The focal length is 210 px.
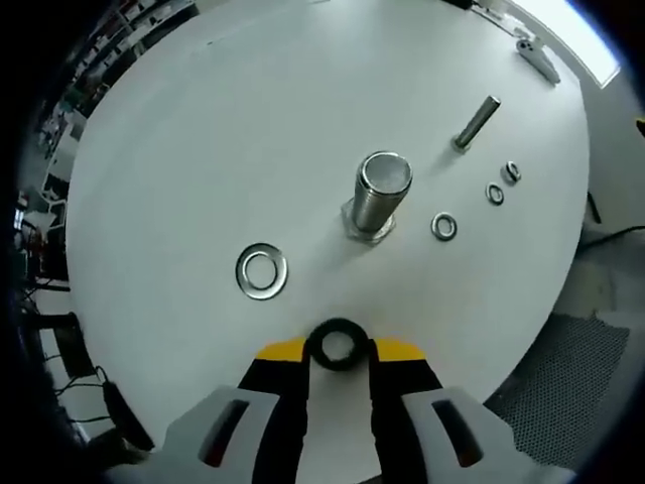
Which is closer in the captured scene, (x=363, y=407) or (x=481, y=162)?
(x=363, y=407)

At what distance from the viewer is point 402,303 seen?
4.95 inches

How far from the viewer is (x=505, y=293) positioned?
12.3 cm

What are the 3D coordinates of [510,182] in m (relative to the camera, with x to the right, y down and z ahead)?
(0.153, -0.057, 0.135)

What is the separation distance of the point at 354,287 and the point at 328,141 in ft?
0.341

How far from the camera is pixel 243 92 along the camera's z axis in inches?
6.13

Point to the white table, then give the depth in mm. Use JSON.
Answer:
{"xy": [181, 152], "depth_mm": 148}

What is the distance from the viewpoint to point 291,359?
8.1 centimetres

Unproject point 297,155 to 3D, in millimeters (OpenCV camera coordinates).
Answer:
(-28, -65, 142)

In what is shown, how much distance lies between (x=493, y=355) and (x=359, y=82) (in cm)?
25.8

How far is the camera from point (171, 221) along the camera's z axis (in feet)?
0.455

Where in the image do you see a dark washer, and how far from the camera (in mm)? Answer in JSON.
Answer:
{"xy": [338, 343], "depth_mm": 124}

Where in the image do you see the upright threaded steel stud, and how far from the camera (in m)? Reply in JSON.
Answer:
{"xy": [377, 198], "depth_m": 0.073}

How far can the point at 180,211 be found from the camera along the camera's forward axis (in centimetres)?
13.9

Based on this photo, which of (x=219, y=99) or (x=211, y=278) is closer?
(x=211, y=278)

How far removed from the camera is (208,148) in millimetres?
147

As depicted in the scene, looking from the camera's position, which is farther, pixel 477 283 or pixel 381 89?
pixel 381 89

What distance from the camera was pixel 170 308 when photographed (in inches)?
5.06

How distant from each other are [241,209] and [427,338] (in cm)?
15.3

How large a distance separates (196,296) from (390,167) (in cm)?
15.1
